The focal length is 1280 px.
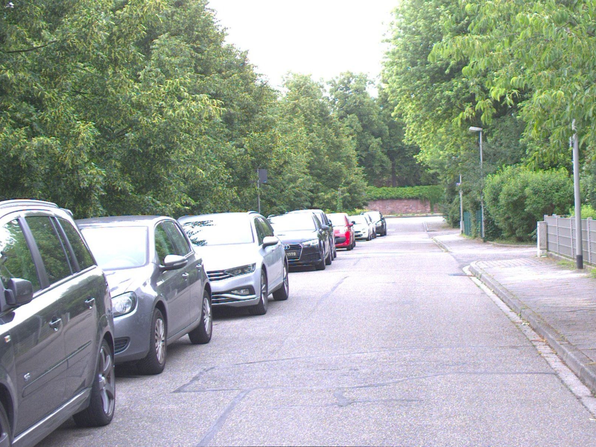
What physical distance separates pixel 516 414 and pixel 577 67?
5.38 m

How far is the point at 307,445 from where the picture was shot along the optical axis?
320 inches

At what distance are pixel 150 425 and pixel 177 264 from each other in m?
3.53

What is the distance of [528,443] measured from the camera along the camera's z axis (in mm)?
8060

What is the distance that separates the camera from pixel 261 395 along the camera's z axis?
10.2 meters

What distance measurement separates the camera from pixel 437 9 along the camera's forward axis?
53.3 meters

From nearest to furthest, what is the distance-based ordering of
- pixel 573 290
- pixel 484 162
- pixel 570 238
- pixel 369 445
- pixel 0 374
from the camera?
pixel 0 374, pixel 369 445, pixel 573 290, pixel 570 238, pixel 484 162

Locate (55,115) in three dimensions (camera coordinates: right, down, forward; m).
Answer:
(-3.56, -1.57, 18.71)

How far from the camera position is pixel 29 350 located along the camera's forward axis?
22.6ft

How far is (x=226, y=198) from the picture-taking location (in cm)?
3365

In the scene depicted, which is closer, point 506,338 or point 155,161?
point 506,338

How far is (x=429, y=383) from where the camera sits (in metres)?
10.7

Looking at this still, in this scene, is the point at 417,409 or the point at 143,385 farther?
the point at 143,385

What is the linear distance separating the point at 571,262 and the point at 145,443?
20112 mm

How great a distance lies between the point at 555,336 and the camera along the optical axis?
13764mm

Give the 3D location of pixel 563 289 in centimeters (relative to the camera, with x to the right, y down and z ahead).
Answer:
(414, 103, 1990)

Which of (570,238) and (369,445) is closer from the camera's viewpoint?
(369,445)

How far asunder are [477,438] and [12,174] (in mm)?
12079

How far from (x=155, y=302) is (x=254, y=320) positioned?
553 centimetres

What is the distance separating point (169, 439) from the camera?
8394 millimetres

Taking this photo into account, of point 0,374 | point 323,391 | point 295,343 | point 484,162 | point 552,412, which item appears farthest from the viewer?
point 484,162

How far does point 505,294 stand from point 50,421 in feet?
47.8

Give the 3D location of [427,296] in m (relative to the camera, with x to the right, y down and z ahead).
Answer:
(2.06, 1.16, 20.44)
